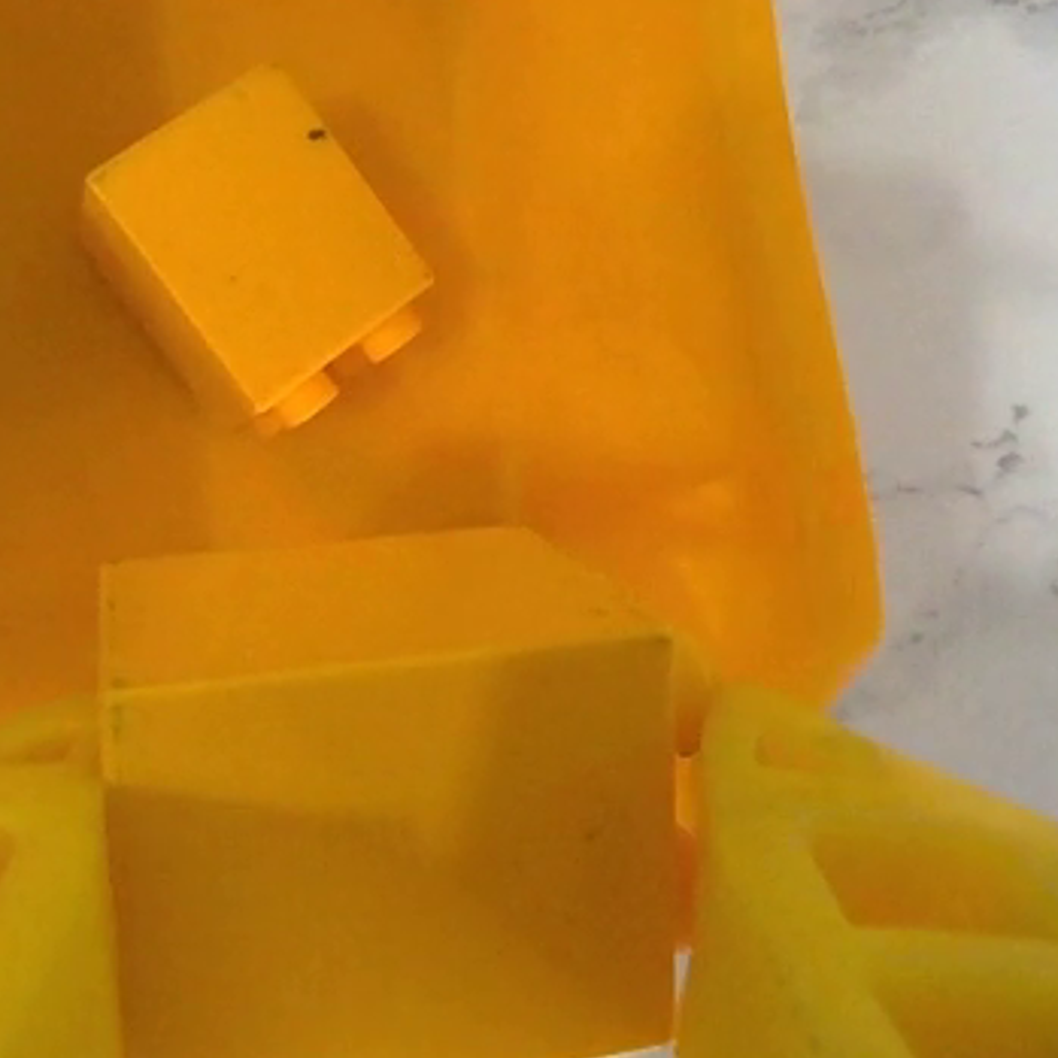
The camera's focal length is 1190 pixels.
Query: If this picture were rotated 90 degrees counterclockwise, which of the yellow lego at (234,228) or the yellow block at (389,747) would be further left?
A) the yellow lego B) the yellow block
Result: A
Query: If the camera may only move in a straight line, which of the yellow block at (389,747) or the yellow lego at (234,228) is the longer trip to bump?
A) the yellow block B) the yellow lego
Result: B
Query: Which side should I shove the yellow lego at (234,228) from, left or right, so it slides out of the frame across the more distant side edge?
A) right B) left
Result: B
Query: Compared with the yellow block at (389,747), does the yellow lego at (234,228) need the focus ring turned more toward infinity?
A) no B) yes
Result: B
